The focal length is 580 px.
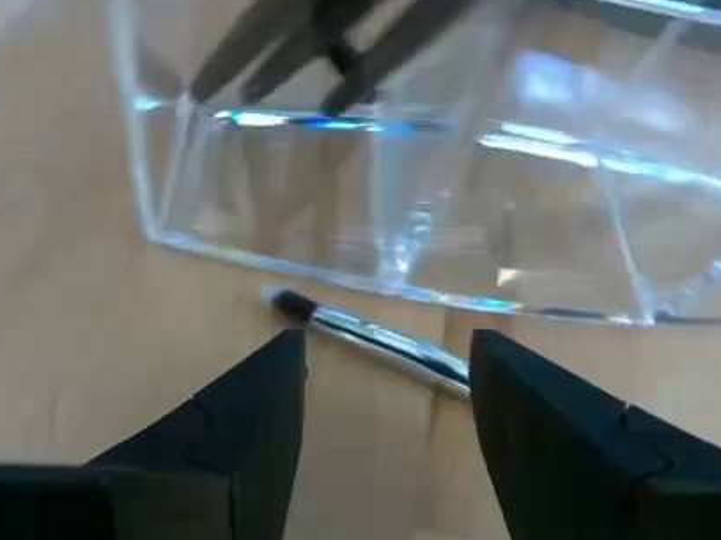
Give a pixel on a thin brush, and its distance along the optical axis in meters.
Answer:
(371, 335), 0.135 meters

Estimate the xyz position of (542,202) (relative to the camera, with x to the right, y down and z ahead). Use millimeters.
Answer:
(54, -20, 175)

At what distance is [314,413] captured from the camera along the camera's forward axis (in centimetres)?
12.2

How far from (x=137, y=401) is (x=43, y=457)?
19 mm

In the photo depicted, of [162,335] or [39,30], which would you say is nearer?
[162,335]

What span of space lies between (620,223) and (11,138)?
0.174 metres

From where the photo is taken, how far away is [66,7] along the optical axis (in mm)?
176

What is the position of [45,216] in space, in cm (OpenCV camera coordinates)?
(-7.5, -1.3, 13.2)

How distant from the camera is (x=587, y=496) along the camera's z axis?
68 millimetres

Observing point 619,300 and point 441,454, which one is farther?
point 619,300

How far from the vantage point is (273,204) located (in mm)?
150

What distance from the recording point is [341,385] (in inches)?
5.00

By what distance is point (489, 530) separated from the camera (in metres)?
0.117

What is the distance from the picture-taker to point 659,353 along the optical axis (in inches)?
6.04

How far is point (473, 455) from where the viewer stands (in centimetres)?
12.6

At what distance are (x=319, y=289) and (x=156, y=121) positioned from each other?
0.069 metres

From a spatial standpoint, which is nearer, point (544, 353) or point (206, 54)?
point (544, 353)
